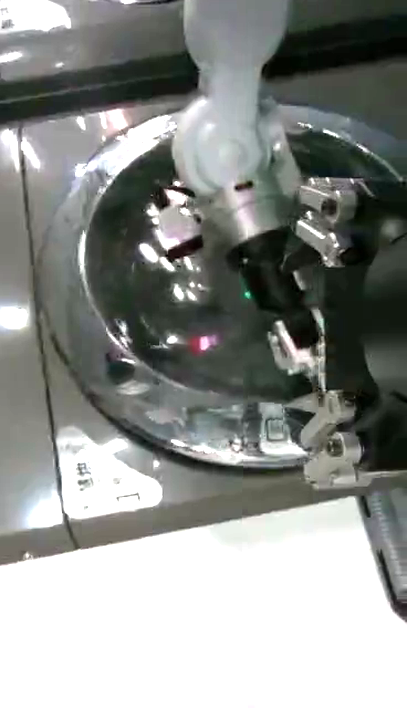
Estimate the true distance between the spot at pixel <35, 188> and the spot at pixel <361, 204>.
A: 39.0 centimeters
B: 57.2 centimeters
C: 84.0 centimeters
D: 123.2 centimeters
B
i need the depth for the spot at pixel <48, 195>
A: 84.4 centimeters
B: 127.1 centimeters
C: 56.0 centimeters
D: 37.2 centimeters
C
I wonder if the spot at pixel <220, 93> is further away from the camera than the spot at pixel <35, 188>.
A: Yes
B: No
B
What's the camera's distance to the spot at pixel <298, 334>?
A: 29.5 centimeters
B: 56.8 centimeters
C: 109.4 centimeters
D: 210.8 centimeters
A
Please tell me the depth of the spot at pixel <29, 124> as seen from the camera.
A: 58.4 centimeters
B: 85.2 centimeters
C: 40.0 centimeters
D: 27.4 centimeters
A
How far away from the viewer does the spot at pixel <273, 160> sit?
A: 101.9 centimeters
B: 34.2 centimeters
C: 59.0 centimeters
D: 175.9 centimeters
B
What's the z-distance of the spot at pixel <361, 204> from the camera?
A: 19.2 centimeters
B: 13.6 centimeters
B
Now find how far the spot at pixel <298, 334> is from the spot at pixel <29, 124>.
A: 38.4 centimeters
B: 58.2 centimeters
B
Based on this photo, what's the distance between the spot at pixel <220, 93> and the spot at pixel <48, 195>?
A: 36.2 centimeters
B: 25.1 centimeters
A
